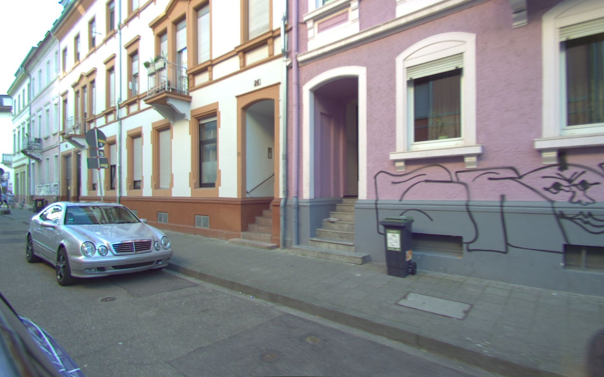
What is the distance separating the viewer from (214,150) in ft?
34.2

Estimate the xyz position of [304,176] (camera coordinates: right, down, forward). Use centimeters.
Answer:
(17, -25, 713)

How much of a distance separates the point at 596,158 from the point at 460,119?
205 centimetres

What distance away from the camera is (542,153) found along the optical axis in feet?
14.4

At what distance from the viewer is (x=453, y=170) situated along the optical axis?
5.13m

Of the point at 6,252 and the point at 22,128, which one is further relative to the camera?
the point at 22,128

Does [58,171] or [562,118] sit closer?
[562,118]

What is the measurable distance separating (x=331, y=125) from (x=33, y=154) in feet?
87.0

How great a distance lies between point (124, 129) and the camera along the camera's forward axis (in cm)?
1397

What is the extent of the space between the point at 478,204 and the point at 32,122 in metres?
34.2

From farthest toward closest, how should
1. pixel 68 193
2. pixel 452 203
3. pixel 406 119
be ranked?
pixel 68 193, pixel 406 119, pixel 452 203

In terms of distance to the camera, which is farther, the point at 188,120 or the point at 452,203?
the point at 188,120

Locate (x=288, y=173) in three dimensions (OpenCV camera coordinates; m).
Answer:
(-0.20, -0.32, 7.52)

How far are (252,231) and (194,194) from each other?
278 cm

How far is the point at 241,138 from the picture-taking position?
8632 mm

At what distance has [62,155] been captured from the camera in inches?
811

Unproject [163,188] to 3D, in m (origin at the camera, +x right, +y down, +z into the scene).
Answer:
(-5.13, 0.02, 12.06)

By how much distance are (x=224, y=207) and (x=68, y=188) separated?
1725cm

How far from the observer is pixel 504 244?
4602 mm

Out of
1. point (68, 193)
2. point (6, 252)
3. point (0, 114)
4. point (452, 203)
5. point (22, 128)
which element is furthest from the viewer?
point (0, 114)

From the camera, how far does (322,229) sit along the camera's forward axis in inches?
286

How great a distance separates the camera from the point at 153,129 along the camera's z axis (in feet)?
39.9

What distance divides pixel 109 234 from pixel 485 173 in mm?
6295
